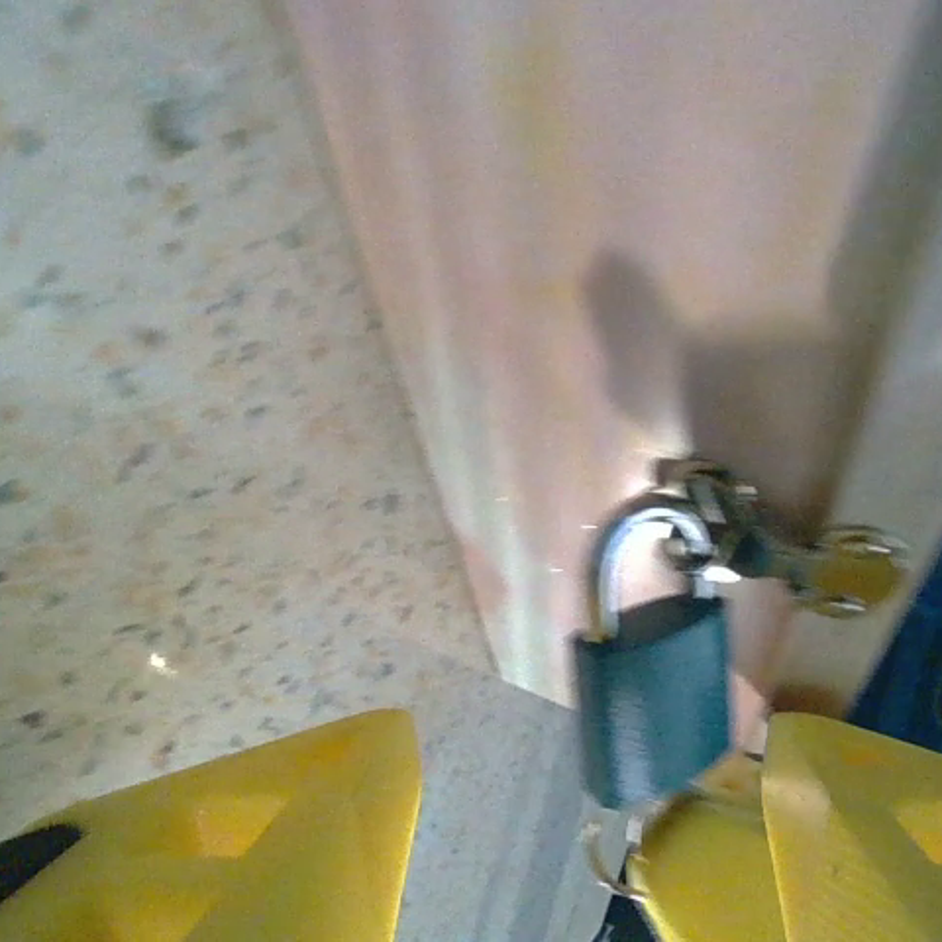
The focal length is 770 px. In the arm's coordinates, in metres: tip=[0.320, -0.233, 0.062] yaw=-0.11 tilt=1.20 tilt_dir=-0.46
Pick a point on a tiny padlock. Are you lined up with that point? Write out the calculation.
Tiny padlock: at (650, 662)
Going straight down, the gripper lands at: (245, 608)
Offset right in the picture ≈ 0.016 m
Offset up in the picture ≈ -0.003 m
Picture right, in the arm's axes = (cos(yaw), sin(yaw)) = (cos(-0.11), sin(-0.11)) = (0.994, -0.110)
Picture up, in the arm's axes = (-sin(yaw), cos(yaw)) = (0.110, 0.994)
Move = offset right * picture right + offset up * picture up = 0.016 * (0.994, -0.110) + (-0.003) * (0.110, 0.994) = (0.016, -0.005) m
Goal = tip + move = (0.320, -0.233) + (0.016, -0.005) = (0.336, -0.238) m
Length of the move = sqrt(0.016^2 + (-0.005)^2) = 0.017 m
Lined up (within 0.02 m)? 0.017 < 0.02, so yes
